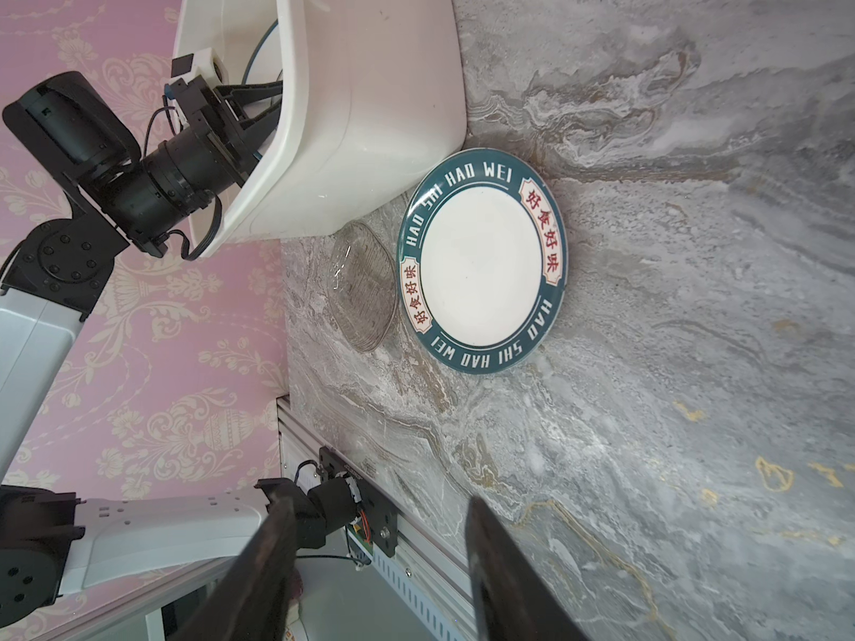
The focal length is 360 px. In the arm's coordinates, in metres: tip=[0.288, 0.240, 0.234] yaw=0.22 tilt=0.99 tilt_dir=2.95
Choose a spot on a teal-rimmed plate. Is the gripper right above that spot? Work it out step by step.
Teal-rimmed plate: pixel (483, 236)
Where the gripper would land: (663, 370)
Error right in the picture ≈ -0.134 m
Error up in the picture ≈ 0.083 m
Picture right, in the arm's axes = (cos(yaw), sin(yaw)) = (cos(0.22), sin(0.22)) = (0.976, 0.218)
Picture up, in the arm's axes = (-sin(yaw), cos(yaw)) = (-0.218, 0.976)
Move = error right · picture right + error up · picture up = -0.134 · (0.976, 0.218) + 0.083 · (-0.218, 0.976) = (-0.149, 0.052) m
Goal = tip + move = (0.288, 0.240) + (-0.149, 0.052) = (0.139, 0.292) m
Distance to move = √((-0.149)² + 0.052²) = 0.158 m
Lined up (within 0.02 m)? 0.158 ≥ 0.02, so no
